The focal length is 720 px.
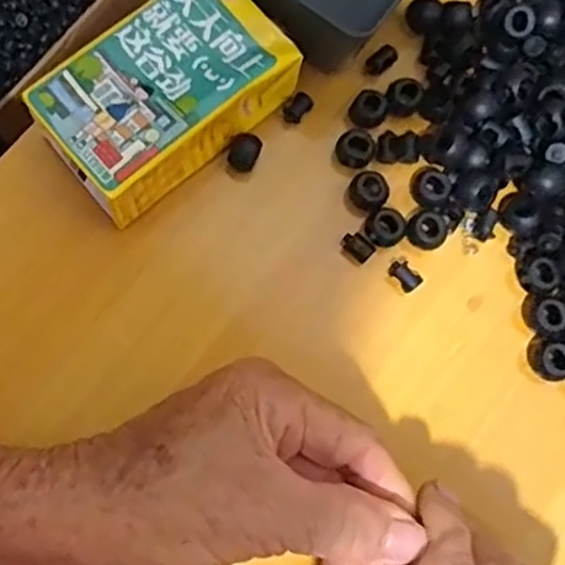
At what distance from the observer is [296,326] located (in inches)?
12.96

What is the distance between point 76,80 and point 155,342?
119 millimetres

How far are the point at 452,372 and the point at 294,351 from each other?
7.1 cm

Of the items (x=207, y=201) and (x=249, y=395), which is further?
(x=207, y=201)

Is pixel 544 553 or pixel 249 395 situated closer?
pixel 249 395

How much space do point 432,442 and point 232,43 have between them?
7.68 inches

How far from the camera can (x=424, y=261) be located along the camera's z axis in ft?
1.125

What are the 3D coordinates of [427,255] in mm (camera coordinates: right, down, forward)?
(66, -13, 344)

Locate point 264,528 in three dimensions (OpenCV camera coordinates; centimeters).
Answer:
(-0.6, 7.6, 22.6)

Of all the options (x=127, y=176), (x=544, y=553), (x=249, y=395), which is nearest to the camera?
(x=249, y=395)

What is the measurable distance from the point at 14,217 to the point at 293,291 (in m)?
0.133

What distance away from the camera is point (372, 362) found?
32.9cm

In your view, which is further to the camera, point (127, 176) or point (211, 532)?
point (127, 176)

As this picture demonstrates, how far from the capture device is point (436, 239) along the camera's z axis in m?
0.335

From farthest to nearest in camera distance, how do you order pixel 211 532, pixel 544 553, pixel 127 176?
pixel 544 553 > pixel 127 176 > pixel 211 532

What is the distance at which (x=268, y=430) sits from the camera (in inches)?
9.66

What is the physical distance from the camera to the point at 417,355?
1.097 ft

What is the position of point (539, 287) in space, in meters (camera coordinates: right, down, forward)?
(0.113, 0.002, 0.338)

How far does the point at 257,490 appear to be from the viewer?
8.94 inches

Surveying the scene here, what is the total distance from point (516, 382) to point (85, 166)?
21.1 centimetres

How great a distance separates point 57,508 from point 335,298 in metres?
0.162

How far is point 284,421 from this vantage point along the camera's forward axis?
0.250 metres

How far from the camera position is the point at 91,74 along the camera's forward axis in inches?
11.80
